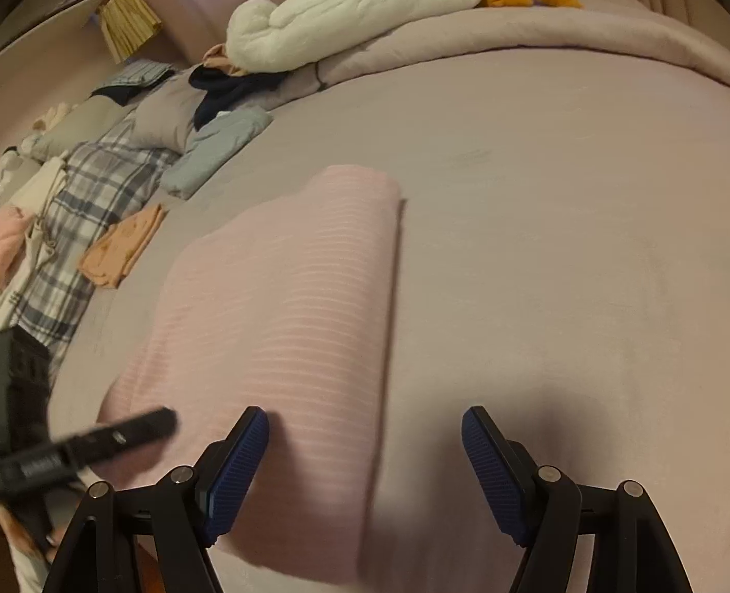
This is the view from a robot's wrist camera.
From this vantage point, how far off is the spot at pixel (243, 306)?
About 17.8cm.
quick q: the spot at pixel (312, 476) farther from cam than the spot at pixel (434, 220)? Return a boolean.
False
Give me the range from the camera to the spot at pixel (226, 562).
About 12.8cm.
